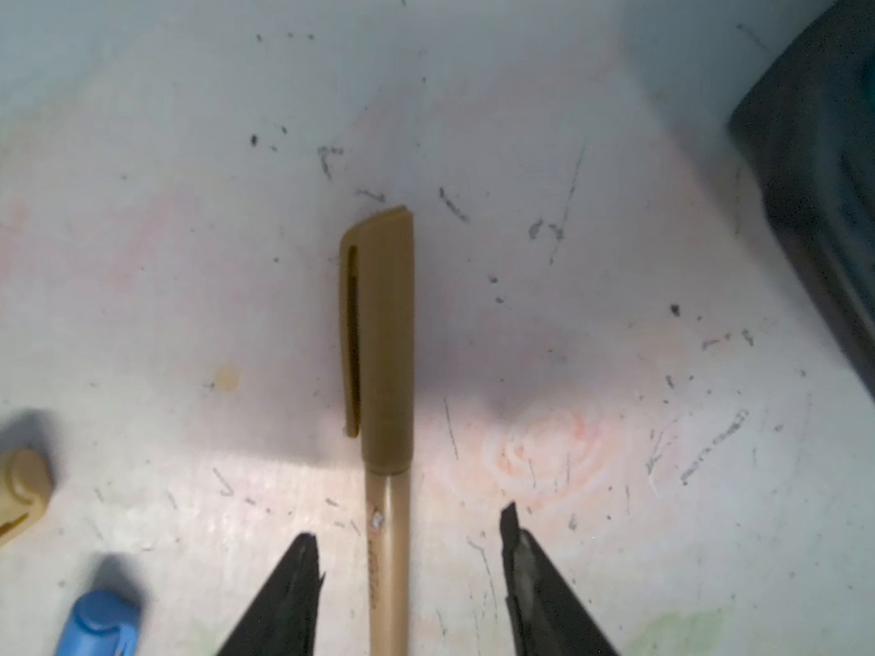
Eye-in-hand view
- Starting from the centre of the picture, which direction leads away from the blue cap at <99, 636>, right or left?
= right
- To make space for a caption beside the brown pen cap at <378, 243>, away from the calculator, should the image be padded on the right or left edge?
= left
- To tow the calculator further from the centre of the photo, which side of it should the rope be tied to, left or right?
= right
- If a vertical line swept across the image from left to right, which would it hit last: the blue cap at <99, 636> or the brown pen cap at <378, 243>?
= the brown pen cap
